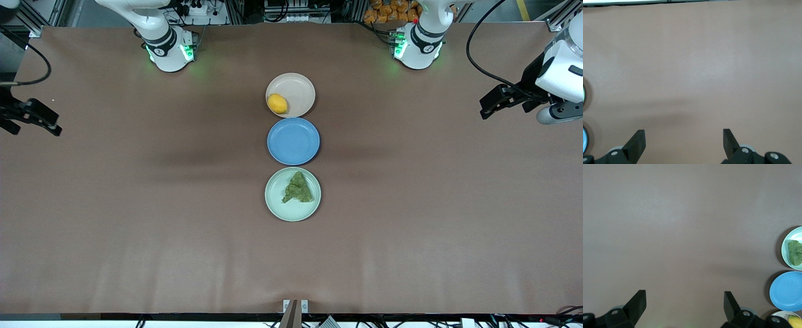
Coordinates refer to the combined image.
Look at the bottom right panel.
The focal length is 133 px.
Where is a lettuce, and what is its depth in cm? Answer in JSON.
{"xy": [795, 252], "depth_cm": 57.9}
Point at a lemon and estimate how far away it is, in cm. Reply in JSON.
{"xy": [795, 321], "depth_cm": 61.5}
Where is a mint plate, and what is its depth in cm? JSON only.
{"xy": [785, 258], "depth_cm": 58.8}
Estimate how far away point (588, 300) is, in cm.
69.2
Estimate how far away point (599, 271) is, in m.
0.664
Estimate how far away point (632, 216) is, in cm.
61.3
